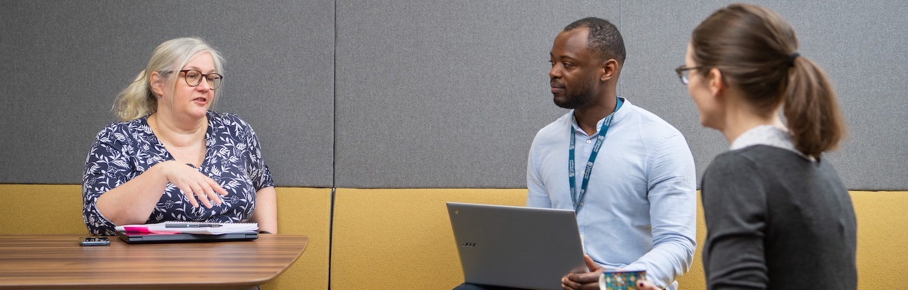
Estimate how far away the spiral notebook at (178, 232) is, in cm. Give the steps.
Edge pixels: (116, 233), (257, 230)
Actual span ≈ 36.7 cm
Apparent span = √((257 − 116)² + (233 − 230)²) = 141 px
Focal length ≈ 690 px
Depth = focal length × actual span / apparent span = 690 × 36.7 / 141 = 179.6 cm
